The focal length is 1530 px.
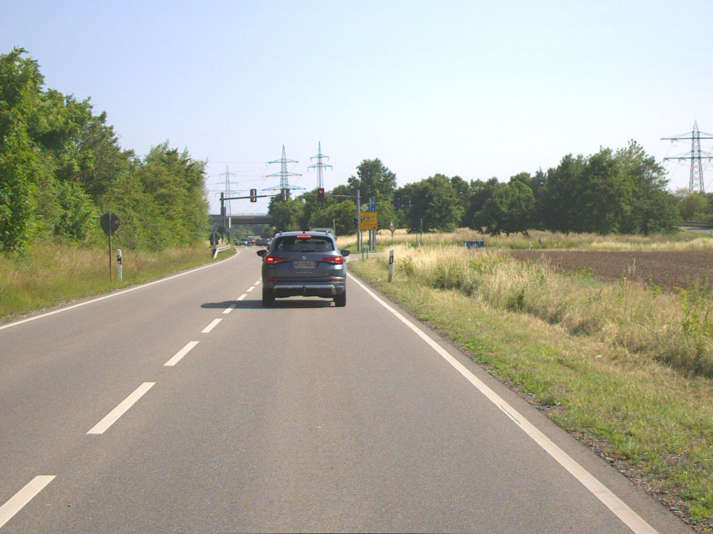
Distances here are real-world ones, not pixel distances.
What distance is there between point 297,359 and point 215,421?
19.9ft

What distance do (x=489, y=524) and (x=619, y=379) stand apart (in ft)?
26.6

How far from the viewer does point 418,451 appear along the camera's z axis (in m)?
10.8

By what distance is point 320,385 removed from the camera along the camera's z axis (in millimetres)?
15288

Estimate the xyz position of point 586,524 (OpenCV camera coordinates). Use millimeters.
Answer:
(1209, 1348, 8060)

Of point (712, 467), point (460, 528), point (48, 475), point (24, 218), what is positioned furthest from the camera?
point (24, 218)

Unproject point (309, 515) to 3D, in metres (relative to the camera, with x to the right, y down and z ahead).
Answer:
(-0.26, 1.33, 8.26)

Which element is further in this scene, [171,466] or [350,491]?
[171,466]

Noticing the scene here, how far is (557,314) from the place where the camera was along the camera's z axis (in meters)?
28.0

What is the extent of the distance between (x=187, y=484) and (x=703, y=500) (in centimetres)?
304

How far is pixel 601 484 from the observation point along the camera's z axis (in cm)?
933

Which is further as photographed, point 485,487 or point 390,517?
point 485,487

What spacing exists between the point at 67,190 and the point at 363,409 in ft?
149

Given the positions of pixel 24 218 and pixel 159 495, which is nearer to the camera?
pixel 159 495

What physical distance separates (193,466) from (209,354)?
8935 millimetres

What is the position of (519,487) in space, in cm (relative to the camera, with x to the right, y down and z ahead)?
(98, 132, 916)

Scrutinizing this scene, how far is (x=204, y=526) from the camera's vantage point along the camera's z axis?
7935mm

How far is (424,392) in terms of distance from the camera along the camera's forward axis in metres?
14.7

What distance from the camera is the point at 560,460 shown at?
10.3 metres

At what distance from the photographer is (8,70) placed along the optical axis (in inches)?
2240

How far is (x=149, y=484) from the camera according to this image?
9.30 metres

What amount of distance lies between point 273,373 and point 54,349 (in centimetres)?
413

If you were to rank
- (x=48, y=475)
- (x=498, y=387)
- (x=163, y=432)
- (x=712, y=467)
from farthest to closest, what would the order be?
(x=498, y=387), (x=163, y=432), (x=712, y=467), (x=48, y=475)
